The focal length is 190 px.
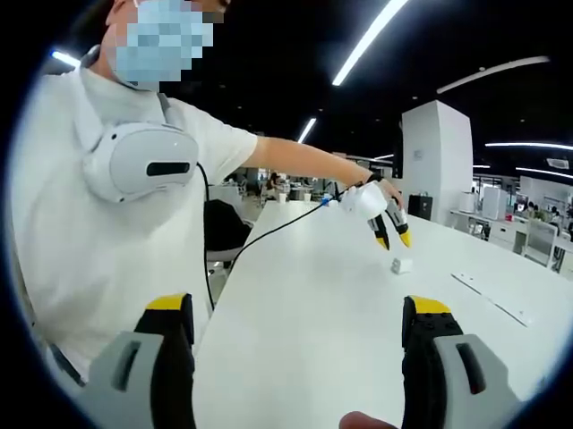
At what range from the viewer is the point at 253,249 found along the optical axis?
0.568 meters

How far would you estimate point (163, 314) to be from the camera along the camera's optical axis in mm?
68

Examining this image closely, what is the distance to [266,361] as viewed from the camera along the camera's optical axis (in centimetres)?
18.0

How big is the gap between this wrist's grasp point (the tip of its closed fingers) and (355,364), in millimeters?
153

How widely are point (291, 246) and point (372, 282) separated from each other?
1.002ft

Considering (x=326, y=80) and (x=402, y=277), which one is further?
(x=326, y=80)

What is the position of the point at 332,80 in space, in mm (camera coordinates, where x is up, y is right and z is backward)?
(2037, 532, -2269)

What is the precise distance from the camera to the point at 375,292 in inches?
13.46

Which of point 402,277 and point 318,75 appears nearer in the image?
point 402,277

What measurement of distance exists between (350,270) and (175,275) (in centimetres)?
38.8

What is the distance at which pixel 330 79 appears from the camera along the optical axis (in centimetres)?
240.8

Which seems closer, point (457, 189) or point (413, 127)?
point (457, 189)

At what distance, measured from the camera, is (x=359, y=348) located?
0.202m

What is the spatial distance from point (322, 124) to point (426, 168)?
2.796 meters

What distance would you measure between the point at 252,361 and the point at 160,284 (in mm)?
158

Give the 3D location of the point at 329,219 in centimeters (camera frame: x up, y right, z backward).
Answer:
(-2.1, 19.1, -109.3)

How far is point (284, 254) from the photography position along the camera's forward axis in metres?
0.548

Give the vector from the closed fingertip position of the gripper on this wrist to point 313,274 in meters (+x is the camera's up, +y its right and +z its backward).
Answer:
(-0.084, 0.028, -0.299)

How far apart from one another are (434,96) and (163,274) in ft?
12.595

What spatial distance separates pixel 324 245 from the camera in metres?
0.637

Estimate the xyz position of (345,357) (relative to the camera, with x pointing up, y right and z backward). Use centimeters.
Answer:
(-18.4, 6.2, -18.6)

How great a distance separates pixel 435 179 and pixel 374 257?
271.4cm

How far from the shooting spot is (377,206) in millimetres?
355

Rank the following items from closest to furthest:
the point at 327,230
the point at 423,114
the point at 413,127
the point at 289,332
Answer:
the point at 289,332 → the point at 327,230 → the point at 423,114 → the point at 413,127

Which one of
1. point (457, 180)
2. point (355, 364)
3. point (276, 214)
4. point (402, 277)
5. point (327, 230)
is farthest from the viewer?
point (457, 180)

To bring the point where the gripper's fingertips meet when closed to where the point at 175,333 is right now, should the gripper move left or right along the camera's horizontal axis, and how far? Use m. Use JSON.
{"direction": "left", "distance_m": 0.066}

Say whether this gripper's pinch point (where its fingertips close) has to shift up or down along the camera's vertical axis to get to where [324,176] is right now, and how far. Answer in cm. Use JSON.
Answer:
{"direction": "up", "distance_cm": 15.7}
